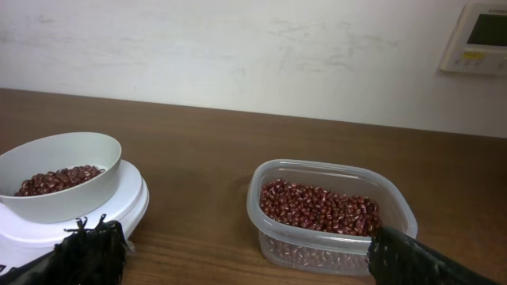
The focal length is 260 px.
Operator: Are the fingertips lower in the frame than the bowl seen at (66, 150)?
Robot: Yep.
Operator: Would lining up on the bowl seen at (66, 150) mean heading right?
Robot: Nope.
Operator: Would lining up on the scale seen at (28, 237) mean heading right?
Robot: Nope.
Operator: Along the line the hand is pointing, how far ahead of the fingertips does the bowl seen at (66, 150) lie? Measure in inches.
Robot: 8.2 inches or so.
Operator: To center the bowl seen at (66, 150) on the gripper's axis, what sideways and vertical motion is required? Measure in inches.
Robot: Move 9.1 inches to the left and 2.7 inches down.
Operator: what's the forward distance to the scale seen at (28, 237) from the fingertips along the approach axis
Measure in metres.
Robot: Approx. 0.109 metres.
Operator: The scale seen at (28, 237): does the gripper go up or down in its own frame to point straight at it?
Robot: Move down.
